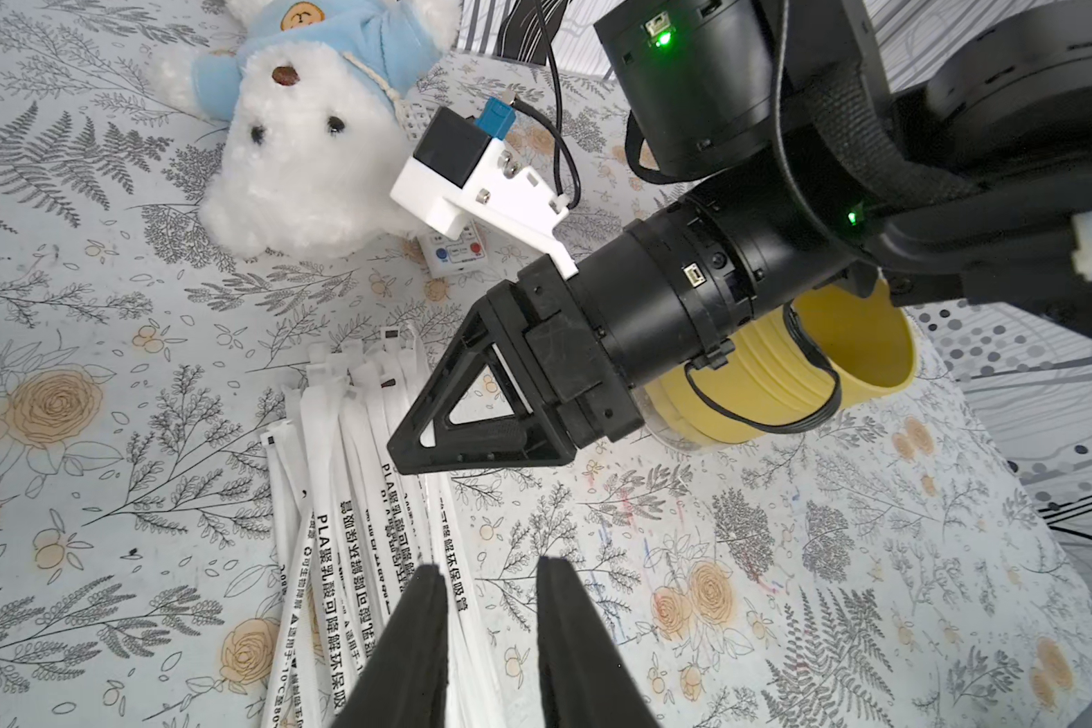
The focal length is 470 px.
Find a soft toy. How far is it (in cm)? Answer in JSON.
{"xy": [337, 48], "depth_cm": 30.5}
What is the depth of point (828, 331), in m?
0.343
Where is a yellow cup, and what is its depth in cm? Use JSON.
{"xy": [766, 386], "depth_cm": 28.4}
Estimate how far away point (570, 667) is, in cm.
6.6
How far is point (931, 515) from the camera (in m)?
0.459
